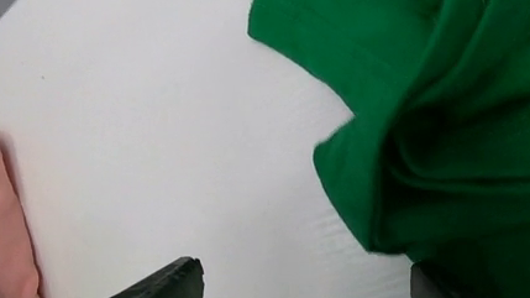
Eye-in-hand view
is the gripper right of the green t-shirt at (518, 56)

no

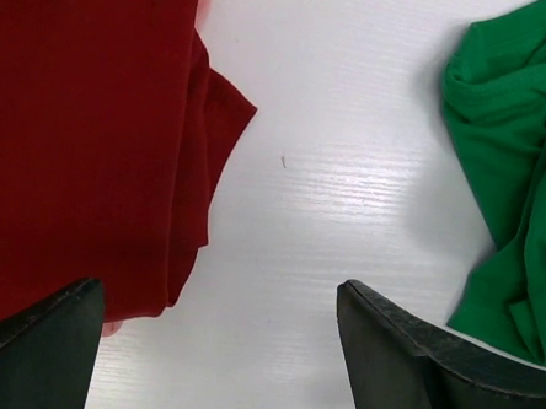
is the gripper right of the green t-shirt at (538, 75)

no

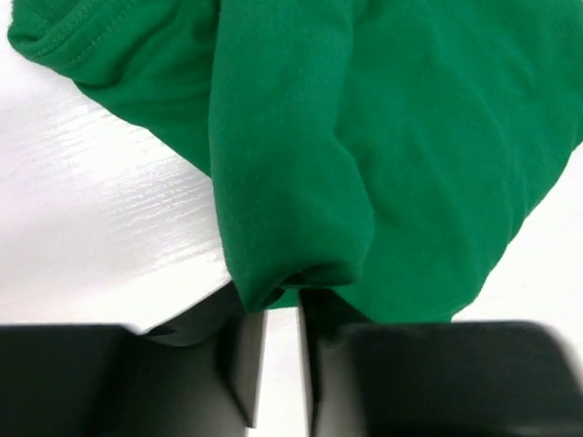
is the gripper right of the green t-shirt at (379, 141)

no

